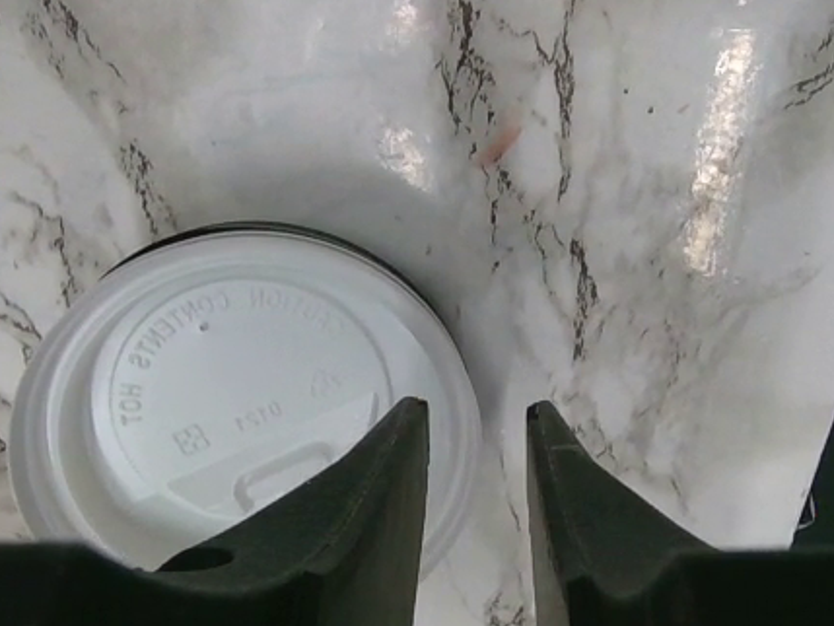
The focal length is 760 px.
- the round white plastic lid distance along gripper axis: 0.017 m.
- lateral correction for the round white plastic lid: Left.
